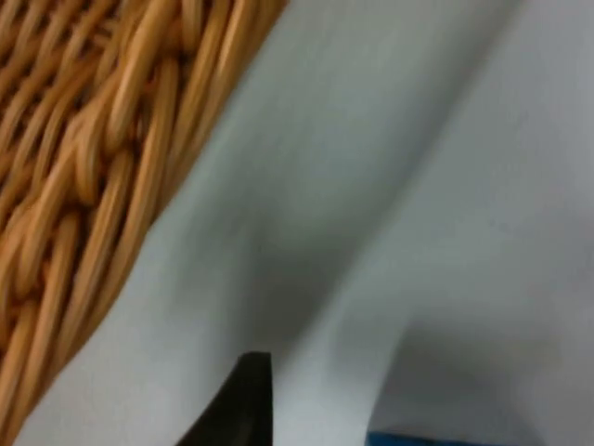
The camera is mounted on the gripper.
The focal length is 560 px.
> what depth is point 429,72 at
143 millimeters
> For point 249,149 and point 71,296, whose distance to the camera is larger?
point 249,149
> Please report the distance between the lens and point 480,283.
147 millimeters
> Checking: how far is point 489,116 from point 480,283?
43 millimeters
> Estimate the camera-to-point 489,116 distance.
144 millimeters
